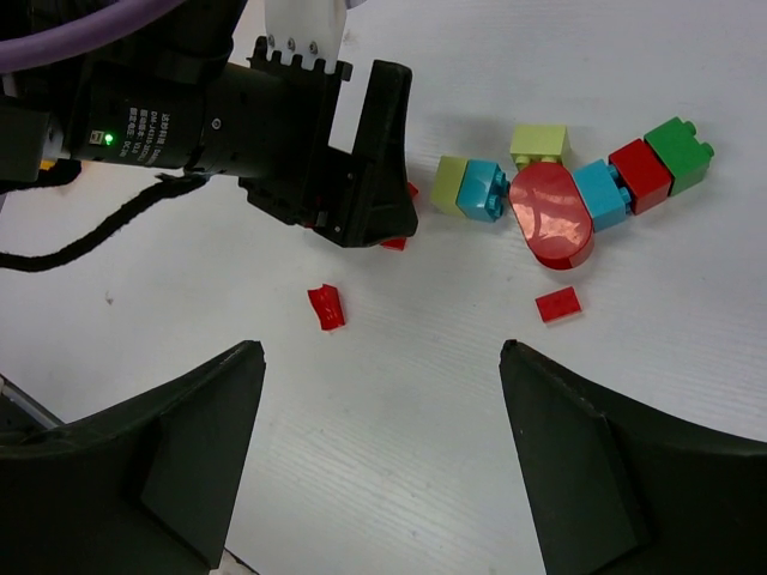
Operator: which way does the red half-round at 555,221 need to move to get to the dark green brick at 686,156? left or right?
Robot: right
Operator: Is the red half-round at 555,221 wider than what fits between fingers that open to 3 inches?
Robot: nope
